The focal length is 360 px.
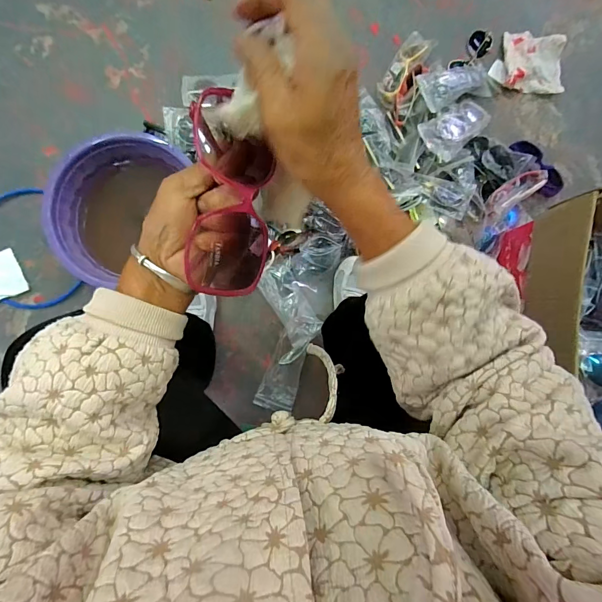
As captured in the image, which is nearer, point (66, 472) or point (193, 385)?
point (66, 472)

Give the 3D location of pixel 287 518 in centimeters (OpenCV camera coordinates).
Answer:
(-0.6, 10.0, 16.3)

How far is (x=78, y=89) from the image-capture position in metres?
0.780

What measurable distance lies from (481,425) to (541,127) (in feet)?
2.863

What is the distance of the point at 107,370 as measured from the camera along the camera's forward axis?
0.241 metres

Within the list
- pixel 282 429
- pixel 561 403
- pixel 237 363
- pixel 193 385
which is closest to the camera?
pixel 561 403

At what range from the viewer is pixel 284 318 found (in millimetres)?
730

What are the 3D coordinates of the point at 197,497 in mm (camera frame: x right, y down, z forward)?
(-59, 111, 201)

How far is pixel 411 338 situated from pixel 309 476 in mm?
113

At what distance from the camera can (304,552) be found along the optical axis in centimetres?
14.6

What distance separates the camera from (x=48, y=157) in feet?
2.540

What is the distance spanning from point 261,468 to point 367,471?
0.064 metres

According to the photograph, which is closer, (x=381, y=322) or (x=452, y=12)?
(x=381, y=322)

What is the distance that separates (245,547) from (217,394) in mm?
612

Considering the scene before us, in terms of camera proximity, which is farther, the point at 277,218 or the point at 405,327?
the point at 277,218

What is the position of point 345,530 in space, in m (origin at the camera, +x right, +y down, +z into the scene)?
(0.021, 0.107, 0.165)

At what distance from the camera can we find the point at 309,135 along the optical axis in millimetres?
210

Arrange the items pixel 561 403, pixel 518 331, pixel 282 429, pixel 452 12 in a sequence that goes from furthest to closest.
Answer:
pixel 452 12
pixel 282 429
pixel 518 331
pixel 561 403

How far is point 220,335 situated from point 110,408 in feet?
1.678

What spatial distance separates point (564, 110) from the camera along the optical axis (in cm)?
80.8

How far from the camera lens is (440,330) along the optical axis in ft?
0.777

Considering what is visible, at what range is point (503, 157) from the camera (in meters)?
0.764

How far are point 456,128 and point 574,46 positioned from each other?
14.50 inches
